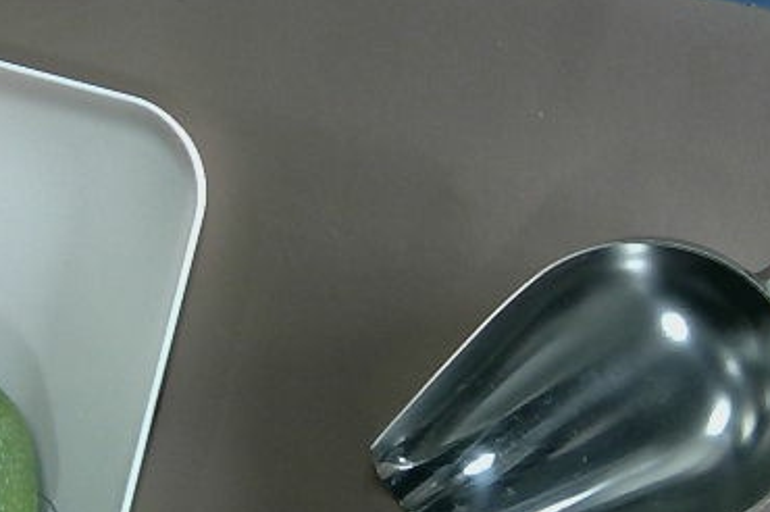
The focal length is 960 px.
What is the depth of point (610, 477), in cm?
31.1
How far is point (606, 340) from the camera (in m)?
0.301
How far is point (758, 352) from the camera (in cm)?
28.8
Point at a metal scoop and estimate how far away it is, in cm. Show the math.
Location: (623, 411)
Opposite edges: (685, 243), (767, 497)
Size in pixels = √((767 − 685)² + (497 − 243)²) = 267 px
Real size ≈ 8.3 cm
Depth = focal length × real size ÷ size in pixels = 960 × 8.3 ÷ 267 = 29.8 cm
